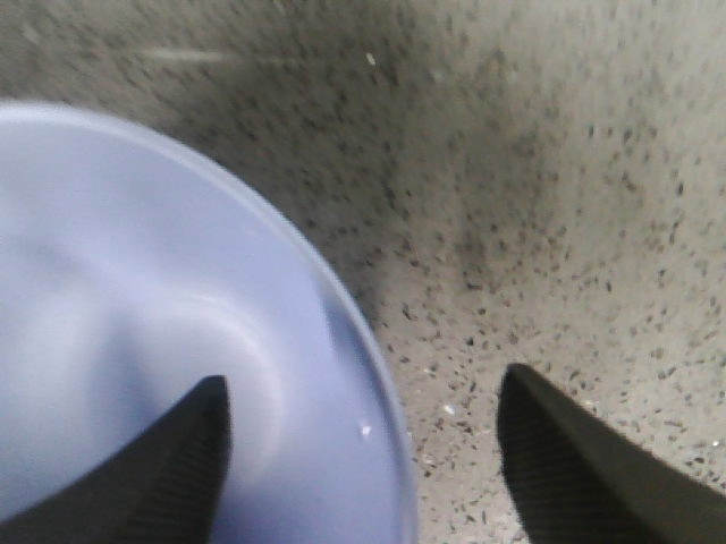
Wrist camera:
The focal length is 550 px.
Judging by depth only, is the point at (x=541, y=396) nearer to the viewer than the point at (x=218, y=137)? Answer yes or no.
yes
